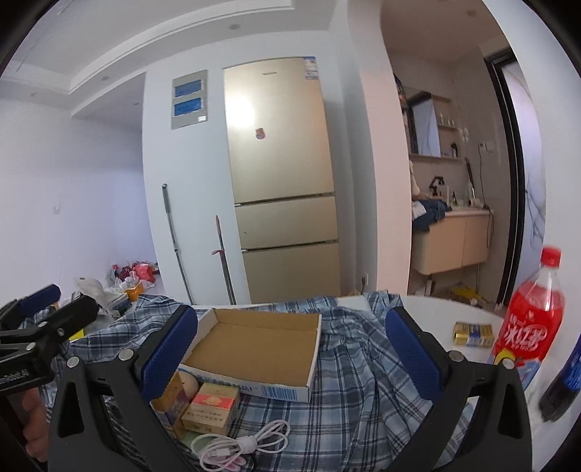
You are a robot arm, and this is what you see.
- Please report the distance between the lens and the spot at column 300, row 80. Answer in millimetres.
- The camera is 950 mm from the spot at column 300, row 80.
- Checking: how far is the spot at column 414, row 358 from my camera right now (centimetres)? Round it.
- It's roughly 7 cm from the lens.
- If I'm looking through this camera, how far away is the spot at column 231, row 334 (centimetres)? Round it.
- Approximately 42 cm.
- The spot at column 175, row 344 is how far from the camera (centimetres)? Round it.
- About 8 cm from the camera.
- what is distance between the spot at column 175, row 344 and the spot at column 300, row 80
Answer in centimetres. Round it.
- Roughly 125 cm in a straight line.
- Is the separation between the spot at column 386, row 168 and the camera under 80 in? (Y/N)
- Y
